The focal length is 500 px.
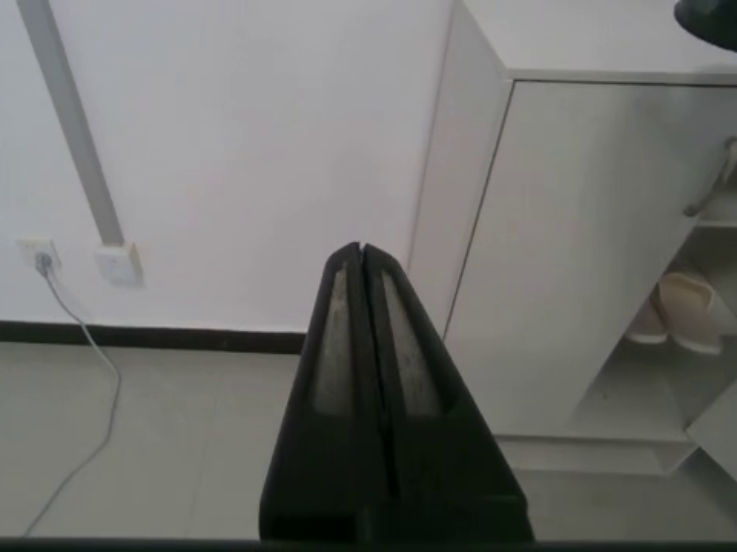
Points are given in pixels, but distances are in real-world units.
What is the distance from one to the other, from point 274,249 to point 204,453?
18.35 inches

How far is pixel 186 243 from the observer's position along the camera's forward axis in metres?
1.009

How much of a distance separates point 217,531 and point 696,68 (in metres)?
0.991

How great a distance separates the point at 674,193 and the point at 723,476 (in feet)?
2.814

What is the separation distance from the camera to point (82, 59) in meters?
0.754

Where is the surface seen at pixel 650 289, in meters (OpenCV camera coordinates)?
(0.388, 0.018, 0.729)

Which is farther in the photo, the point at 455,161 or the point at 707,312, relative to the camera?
the point at 707,312

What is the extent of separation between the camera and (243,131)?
2.795ft

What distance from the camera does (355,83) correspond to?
810 mm

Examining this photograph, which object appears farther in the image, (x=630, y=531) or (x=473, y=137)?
(x=630, y=531)

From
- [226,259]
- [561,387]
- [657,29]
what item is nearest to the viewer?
[657,29]

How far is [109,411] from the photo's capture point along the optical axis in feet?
3.567

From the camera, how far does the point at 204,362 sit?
1208mm

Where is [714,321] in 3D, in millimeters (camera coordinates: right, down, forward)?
(608, 80, 936)

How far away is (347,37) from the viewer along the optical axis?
0.767 m

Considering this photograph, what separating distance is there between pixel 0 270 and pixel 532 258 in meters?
1.093

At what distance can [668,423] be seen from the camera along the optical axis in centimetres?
104.2

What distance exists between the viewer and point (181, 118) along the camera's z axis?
32.64 inches

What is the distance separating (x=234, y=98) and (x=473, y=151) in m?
0.426

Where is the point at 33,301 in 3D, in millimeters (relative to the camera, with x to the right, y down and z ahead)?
(-792, 60, 1104)

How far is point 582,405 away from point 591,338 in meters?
0.313

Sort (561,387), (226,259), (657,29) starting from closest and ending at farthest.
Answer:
(657,29)
(561,387)
(226,259)
